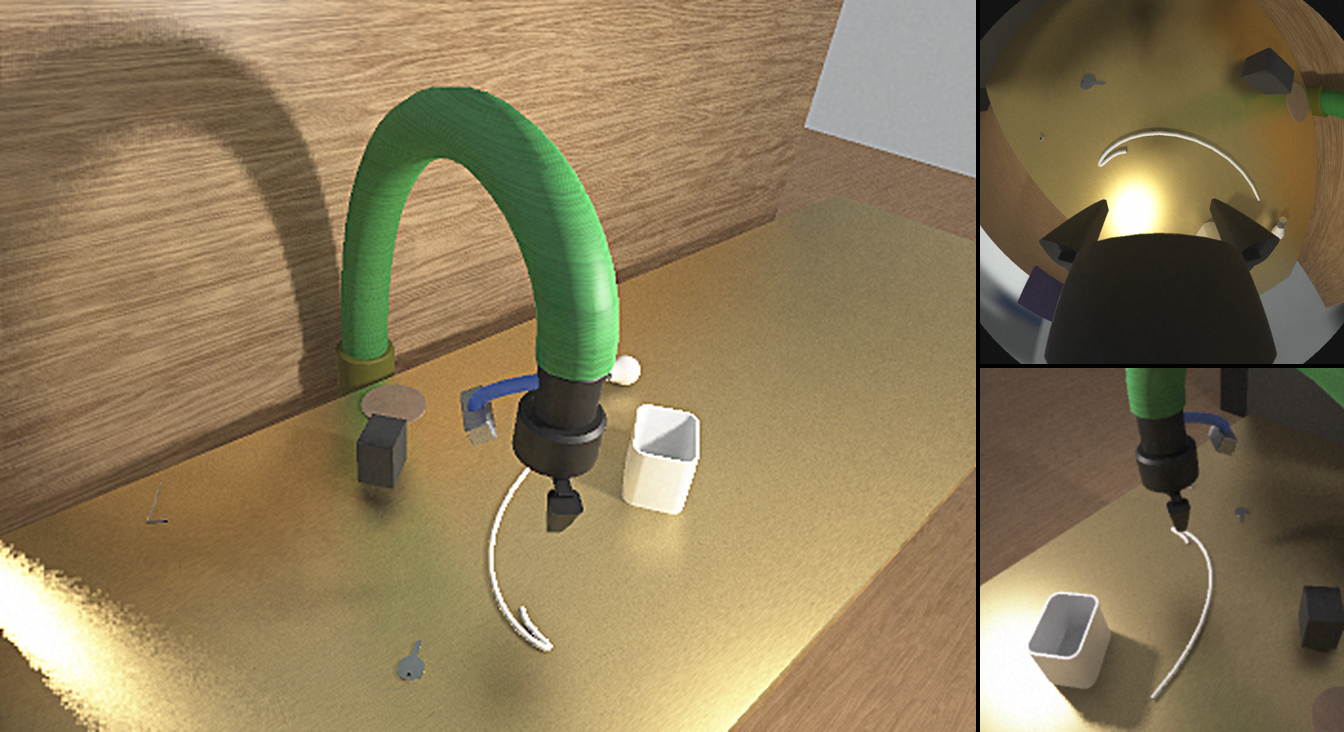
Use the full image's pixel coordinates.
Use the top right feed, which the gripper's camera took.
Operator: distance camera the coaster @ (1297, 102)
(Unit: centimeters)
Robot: 17.5 cm
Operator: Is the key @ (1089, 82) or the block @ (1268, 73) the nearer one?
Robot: the block
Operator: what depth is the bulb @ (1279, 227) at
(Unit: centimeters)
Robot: 29.3 cm
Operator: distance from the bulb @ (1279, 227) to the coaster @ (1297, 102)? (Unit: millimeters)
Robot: 325 mm
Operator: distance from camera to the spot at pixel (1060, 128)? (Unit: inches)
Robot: 7.5 in
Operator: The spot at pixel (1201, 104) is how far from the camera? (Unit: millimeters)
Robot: 191 mm
